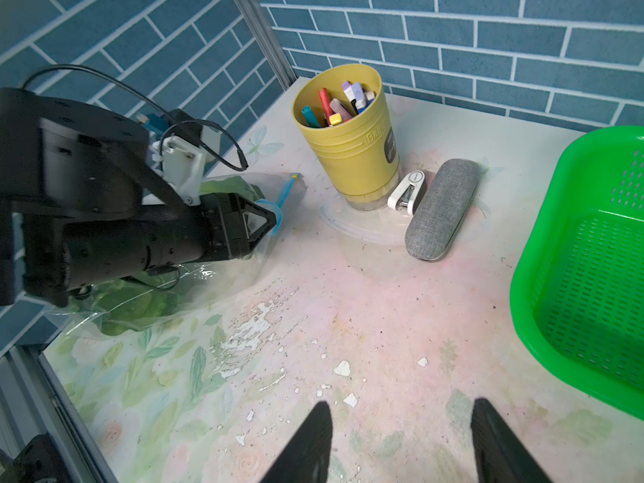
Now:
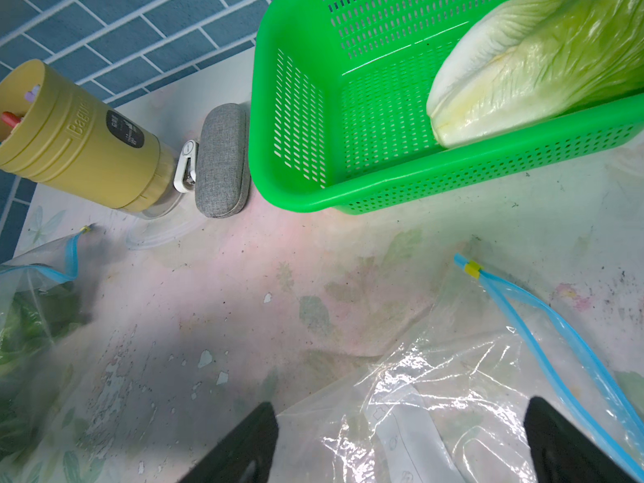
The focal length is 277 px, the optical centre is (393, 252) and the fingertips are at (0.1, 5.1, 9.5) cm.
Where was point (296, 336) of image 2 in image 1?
[435, 422]
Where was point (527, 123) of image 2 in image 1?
out of view
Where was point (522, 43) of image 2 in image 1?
out of view
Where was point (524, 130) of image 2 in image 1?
out of view
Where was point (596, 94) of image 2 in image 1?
out of view
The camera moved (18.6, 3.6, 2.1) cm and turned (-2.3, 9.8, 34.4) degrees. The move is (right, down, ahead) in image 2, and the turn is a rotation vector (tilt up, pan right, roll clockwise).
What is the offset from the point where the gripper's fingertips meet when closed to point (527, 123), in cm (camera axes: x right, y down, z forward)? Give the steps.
In image 1: out of view, so can't triangulate
Estimated depth ~ 20.8 cm
Right of the camera ~ 10.0 cm
Down from the camera ~ -9.1 cm
From the fingertips = (right, down, depth) - fingertips = (10.0, -9.1, 20.8) - (0.1, 5.1, 9.5) = (9.9, -14.2, 11.3) cm
Would the fingertips close on that exact spot? no
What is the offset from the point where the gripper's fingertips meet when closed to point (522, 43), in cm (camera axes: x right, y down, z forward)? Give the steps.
In image 1: out of view, so can't triangulate
Estimated depth ~ 19.6 cm
Right of the camera ~ 9.1 cm
Down from the camera ~ -13.9 cm
From the fingertips = (right, down, depth) - fingertips = (9.1, -13.9, 19.6) - (0.1, 5.1, 9.5) = (9.0, -19.0, 10.1) cm
Would the fingertips close on that exact spot? no
